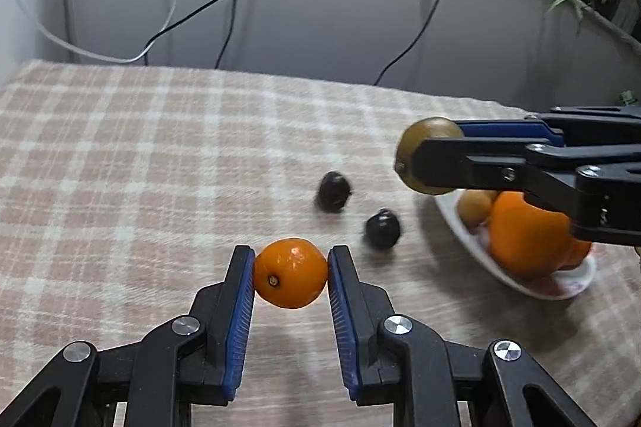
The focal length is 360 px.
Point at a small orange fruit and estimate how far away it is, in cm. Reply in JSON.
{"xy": [289, 273], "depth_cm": 10.8}
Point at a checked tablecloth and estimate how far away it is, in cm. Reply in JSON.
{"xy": [110, 185], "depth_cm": 22.0}
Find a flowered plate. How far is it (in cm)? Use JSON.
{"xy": [471, 244], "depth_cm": 20.3}
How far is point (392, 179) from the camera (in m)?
0.282
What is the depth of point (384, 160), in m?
0.299
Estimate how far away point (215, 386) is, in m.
0.065
